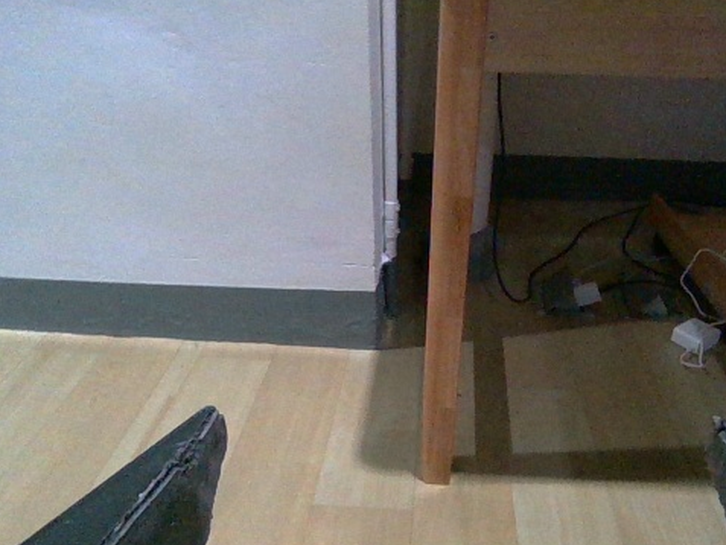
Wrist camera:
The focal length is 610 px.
camera depth of the surface at (656, 379) ... 93.0 centimetres.
Distance (the surface at (442, 276), the surface at (321, 34)) ... 37.3 centimetres.
the surface at (321, 34) depth from viewpoint ... 79.1 centimetres.
the surface at (254, 337) z-depth ... 90.1 centimetres.
the surface at (442, 276) observed depth ... 62.2 centimetres.
